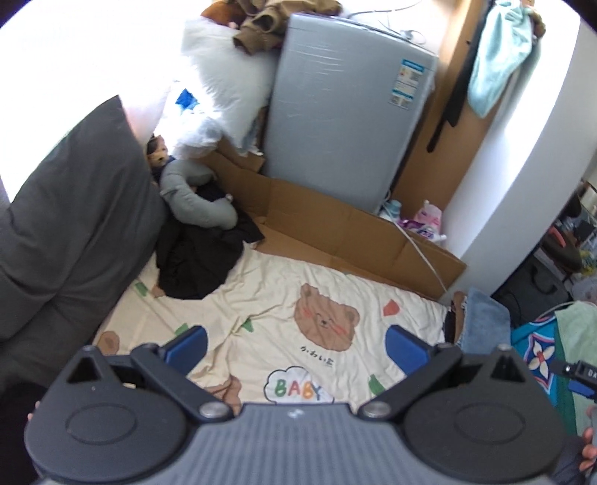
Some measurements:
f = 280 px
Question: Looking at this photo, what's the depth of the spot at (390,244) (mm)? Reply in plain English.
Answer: Maybe 920 mm.

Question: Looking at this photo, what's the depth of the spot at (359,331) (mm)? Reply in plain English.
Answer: Maybe 825 mm.

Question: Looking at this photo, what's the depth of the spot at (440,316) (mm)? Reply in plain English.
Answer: Maybe 920 mm.

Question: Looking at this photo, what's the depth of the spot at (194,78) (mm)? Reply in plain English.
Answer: Maybe 681 mm.

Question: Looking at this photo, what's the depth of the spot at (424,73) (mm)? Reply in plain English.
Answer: Maybe 575 mm.

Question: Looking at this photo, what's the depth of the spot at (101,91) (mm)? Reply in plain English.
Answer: Maybe 505 mm.

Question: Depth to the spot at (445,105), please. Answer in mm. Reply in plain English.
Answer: About 774 mm.

